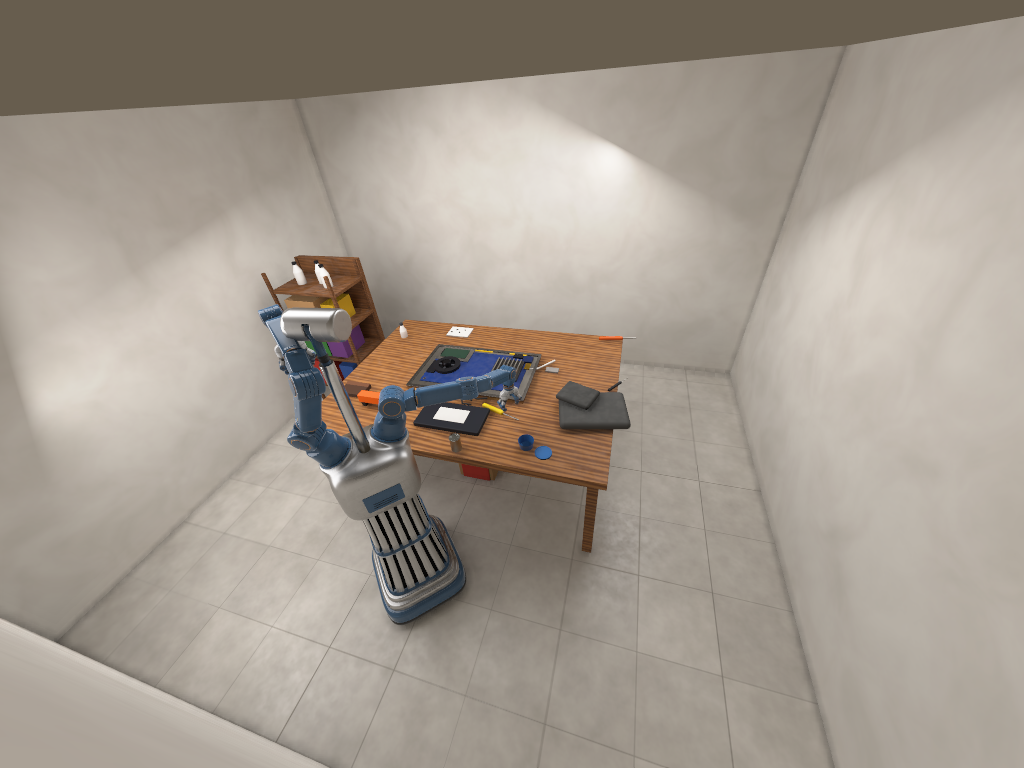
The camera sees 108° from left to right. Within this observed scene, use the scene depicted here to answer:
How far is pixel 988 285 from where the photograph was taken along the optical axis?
116.7 cm

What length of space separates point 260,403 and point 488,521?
2.269 m

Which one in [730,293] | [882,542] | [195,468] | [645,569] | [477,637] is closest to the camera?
[882,542]

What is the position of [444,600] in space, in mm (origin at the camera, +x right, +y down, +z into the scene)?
(-386, 1238, 2151)

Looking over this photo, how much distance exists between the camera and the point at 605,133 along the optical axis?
2.782 m

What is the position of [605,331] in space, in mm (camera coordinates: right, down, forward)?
(937, -526, 3771)

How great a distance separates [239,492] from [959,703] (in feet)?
12.822

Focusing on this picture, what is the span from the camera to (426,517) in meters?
1.984

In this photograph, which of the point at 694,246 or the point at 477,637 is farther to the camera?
the point at 694,246

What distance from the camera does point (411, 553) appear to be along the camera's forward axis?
76.91 inches

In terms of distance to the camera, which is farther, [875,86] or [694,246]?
[694,246]

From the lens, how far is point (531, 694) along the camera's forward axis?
1839 mm

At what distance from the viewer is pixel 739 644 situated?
1.940m

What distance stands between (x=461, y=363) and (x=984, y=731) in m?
2.610

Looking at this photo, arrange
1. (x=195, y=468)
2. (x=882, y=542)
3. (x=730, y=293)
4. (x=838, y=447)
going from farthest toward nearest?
1. (x=730, y=293)
2. (x=195, y=468)
3. (x=838, y=447)
4. (x=882, y=542)

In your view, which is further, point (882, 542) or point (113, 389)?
point (113, 389)

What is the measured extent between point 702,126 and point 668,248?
33.23 inches

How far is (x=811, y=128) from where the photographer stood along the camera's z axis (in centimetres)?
246.1

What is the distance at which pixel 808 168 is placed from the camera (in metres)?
2.512

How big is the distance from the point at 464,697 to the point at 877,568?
1894 millimetres

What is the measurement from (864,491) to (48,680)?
2.253 meters

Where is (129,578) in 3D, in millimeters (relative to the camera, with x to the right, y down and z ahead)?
(-2493, 1268, 2452)

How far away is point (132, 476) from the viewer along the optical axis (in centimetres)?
243.9
